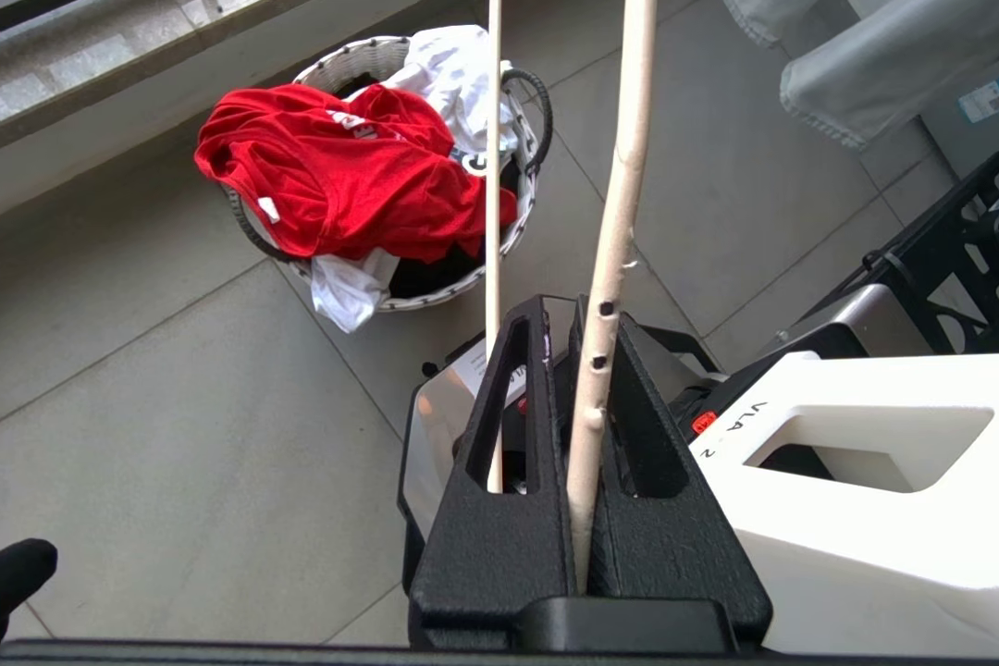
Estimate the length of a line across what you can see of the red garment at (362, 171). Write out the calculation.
Real size ~ 32.8 cm
Edge pixels: (197, 167), (470, 175)
Size in pixels = sqrt((470 - 197)**2 + (175 - 167)**2) = 273 px
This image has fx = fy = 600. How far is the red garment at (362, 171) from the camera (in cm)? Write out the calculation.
Distance = focal length * real size / size in pixels = 600 * 32.8 / 273 = 72.1 cm
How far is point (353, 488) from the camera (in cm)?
106.7
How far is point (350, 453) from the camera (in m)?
1.069
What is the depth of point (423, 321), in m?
1.114
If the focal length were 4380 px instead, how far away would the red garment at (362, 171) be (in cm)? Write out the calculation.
Distance = focal length * real size / size in pixels = 4380 * 32.8 / 273 = 526.2 cm
